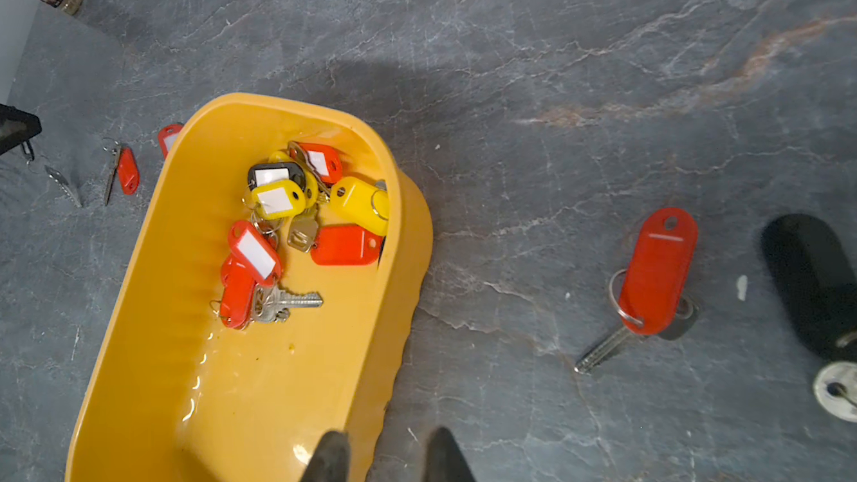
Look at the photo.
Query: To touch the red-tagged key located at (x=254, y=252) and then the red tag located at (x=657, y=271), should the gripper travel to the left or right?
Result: right
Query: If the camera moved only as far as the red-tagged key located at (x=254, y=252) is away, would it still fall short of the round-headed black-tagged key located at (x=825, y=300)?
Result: no
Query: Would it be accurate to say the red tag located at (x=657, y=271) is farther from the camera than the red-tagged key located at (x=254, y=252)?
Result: no
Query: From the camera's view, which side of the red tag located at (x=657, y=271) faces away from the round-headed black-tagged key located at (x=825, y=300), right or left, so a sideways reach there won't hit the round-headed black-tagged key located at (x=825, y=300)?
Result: left
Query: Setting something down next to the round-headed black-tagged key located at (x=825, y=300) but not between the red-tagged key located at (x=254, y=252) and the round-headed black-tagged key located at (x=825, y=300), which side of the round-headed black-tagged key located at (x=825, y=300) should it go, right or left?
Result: right
